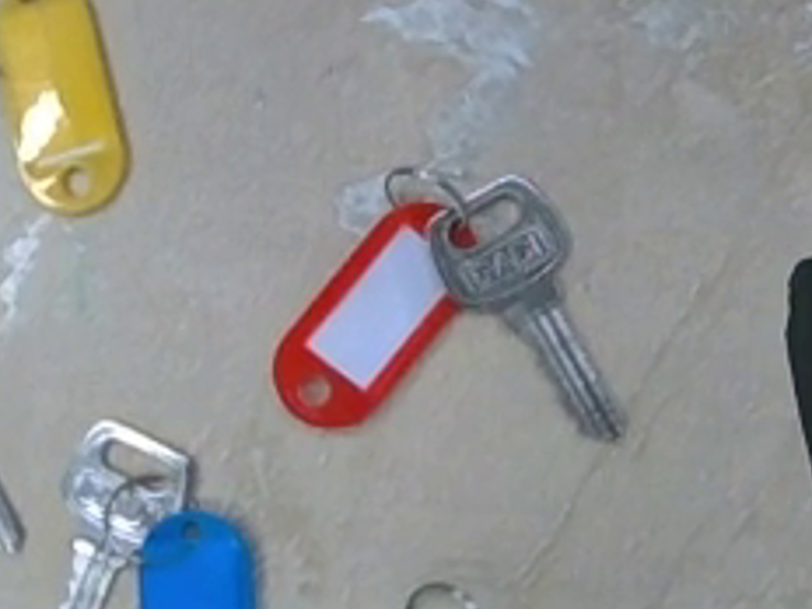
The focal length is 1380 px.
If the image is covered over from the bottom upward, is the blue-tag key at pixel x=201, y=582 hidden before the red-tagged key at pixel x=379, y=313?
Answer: Yes
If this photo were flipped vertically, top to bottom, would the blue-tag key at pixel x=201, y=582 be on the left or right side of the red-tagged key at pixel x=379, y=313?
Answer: Left
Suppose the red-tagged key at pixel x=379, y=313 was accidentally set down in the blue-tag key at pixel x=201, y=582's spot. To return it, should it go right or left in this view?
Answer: Right
